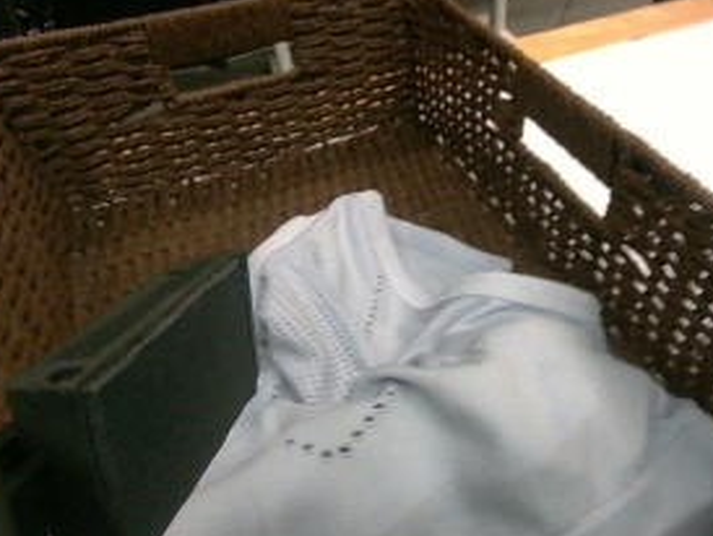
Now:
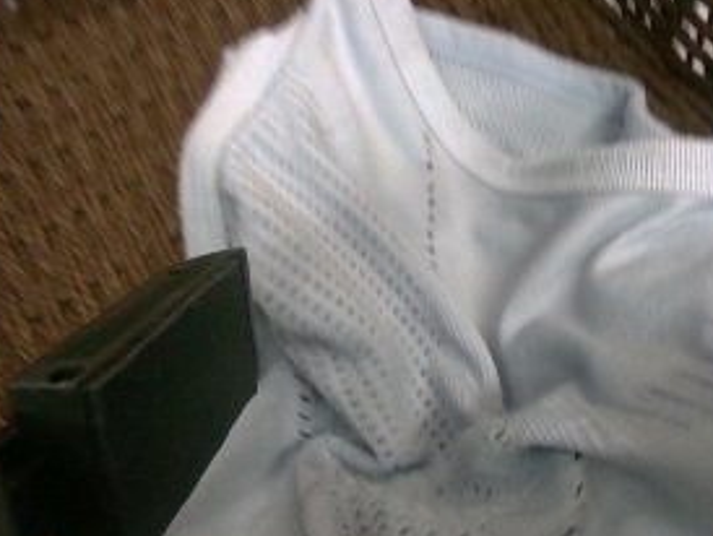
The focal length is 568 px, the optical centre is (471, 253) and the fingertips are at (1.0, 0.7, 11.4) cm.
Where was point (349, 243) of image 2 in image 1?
[319, 311]
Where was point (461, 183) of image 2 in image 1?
[397, 306]
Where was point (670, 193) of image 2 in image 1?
[488, 297]
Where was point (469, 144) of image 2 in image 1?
[406, 286]
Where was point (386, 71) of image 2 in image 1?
[364, 242]
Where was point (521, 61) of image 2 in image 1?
[448, 248]
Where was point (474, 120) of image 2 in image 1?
[413, 275]
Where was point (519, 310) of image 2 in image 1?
[405, 357]
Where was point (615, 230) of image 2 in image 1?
[459, 315]
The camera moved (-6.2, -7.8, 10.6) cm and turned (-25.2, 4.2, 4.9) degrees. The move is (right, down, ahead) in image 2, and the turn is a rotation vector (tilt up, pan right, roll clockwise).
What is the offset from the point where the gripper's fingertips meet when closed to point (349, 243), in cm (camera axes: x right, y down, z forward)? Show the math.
Same point in image 1: (319, 311)
Lens distortion: small
Without the rotation = (319, 311) rotated by (25.2, -4.2, -4.9) degrees = (259, 68)
Parallax in y = 68 − 243 = -175 px
Pixels from centre = 68 − 253 = -185 px
Depth = (focal length × move down − pixels from centre × move ahead) / parallax = (568 × (-7.8) − (-185) × 10.6) / (-175) = (-4430.4 − (-1961)) / (-175) = -2469.4 / (-175) = 14.1 cm
Right of the camera = (x − centre x) × depth / focal length = (349 − 471) × 14.1 / 568 = -3.0 cm
Down from the camera = (y − centre y) × depth / focal length = (243 − 253) × 14.1 / 568 = -0.2 cm
Offset = (right, down, depth) − fingertips = (-3.0, -0.2, 14.1) − (1.0, 0.7, 11.4) = (-4.0, -0.9, 2.7) cm
Between the fingers? no
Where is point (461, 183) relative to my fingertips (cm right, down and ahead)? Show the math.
Same point in image 1: (397, 306)
Lens distortion: small
Without the rotation = (397, 306) rotated by (25.2, -4.2, -4.9) degrees = (342, 56)
Parallax in y = 56 − 183 = -127 px
Pixels from centre = 56 − 253 = -197 px
Depth = (focal length × move down − pixels from centre × move ahead) / parallax = (568 × (-7.8) − (-197) × 10.6) / (-127) = (-4430.4 − (-2088.2)) / (-127) = -2342.2 / (-127) = 18.4 cm
Right of the camera = (x − centre x) × depth / focal length = (461 − 471) × 18.4 / 568 = -0.3 cm
Down from the camera = (y − centre y) × depth / focal length = (183 − 253) × 18.4 / 568 = -2.3 cm
Offset = (right, down, depth) − fingertips = (-0.3, -2.3, 18.4) − (1.0, 0.7, 11.4) = (-1.3, -3.0, 7.0) cm
Between the fingers? no
